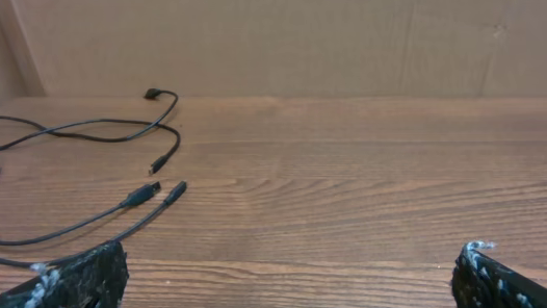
[request] Nearer to camera: the brown cardboard wall near (x=271, y=18), or the surface at (x=187, y=290)? Tell me briefly.
[reply] It's the surface at (x=187, y=290).
[request] what depth is the surface at (x=125, y=56) at
Use millimetres. Tell me briefly.
[reply] Close to 613mm.
[request] distance from camera to the surface at (x=365, y=208)? Use millimetres. Tell me briefly.
[reply] It's 353mm away.
[request] What's the camera depth reading for the surface at (x=248, y=260)? Use millimetres. Tell me briefly.
[reply] Approximately 305mm.
[request] the depth at the surface at (x=453, y=24)? Use millimetres. Tell me briefly.
[reply] It's about 529mm away.
